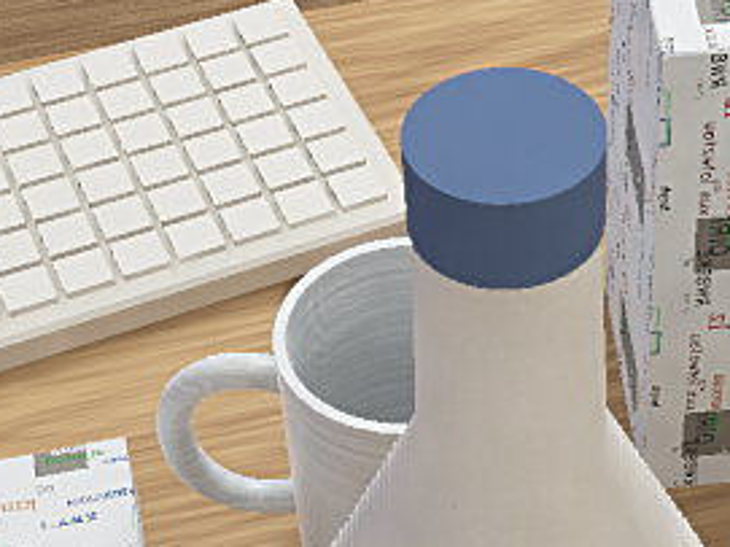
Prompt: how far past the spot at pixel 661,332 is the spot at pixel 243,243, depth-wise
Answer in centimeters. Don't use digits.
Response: twelve centimetres

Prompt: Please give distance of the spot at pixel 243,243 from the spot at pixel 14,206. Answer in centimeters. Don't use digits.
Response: eight centimetres

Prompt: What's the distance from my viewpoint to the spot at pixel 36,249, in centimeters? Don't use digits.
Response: seventy-two centimetres

